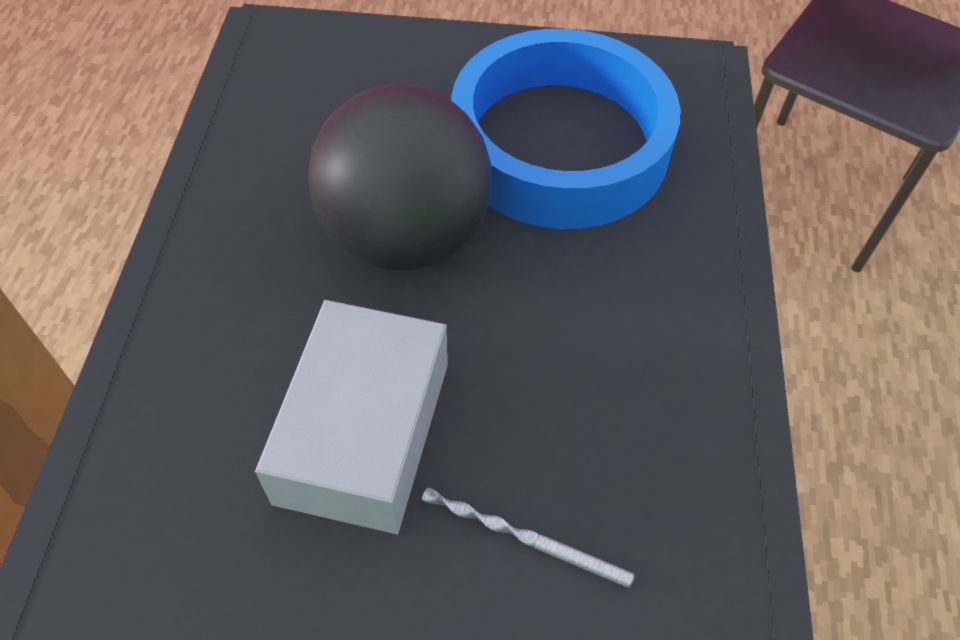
The z-distance from the camera to the ball @ (400, 177) is 0.28 metres.
In this image, the depth of the box @ (356, 417) is roughly 0.27 metres.
As the crow flies, the ball @ (400, 177) to the spot at pixel (858, 344) is 2.05 metres.
